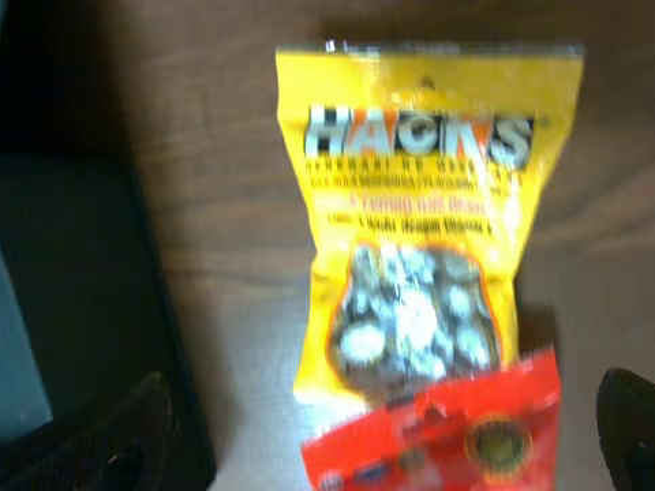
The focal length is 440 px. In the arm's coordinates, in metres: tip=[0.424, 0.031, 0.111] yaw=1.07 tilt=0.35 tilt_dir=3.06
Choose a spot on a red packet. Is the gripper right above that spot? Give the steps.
Red packet: at (464, 437)
Going straight down, the gripper lands at: (409, 303)
Gap right in the image ≈ 0.024 m
Gap up in the image ≈ -0.054 m
Image right, in the arm's axes = (cos(yaw), sin(yaw)) = (cos(1.07), sin(1.07)) = (0.480, 0.877)
Image up, in the arm's axes = (-sin(yaw), cos(yaw)) = (-0.877, 0.480)
Move = gap right · image right + gap up · image up = 0.024 · (0.480, 0.877) + (-0.054) · (-0.877, 0.480) = (0.059, -0.005) m
Target = tip + move = (0.424, 0.031) + (0.059, -0.005) = (0.483, 0.026) m
Distance to move = √(0.059² + (-0.005)²) = 0.059 m
Lined up (within 0.02 m)? 0.059 ≥ 0.02, so no
